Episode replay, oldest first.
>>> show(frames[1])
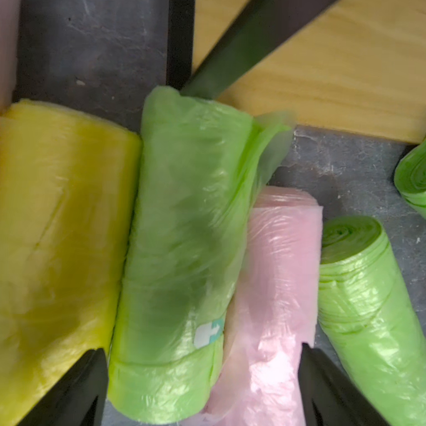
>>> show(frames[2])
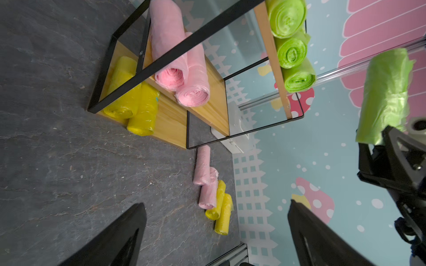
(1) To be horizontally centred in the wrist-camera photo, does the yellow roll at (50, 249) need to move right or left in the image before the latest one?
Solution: right
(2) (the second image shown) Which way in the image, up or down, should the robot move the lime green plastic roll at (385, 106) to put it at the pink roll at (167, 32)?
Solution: up
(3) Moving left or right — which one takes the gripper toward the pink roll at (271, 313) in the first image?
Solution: right
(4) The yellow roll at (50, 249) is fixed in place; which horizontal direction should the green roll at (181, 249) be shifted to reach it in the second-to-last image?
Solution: left
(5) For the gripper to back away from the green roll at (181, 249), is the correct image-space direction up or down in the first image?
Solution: down
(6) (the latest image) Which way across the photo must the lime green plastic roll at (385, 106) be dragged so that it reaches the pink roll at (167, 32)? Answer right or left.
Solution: left
